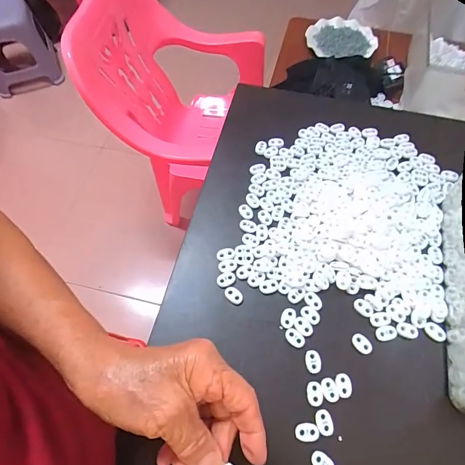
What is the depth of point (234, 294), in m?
0.390
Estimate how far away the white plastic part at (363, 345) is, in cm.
36.5
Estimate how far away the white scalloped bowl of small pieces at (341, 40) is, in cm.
91.9
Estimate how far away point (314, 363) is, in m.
0.355
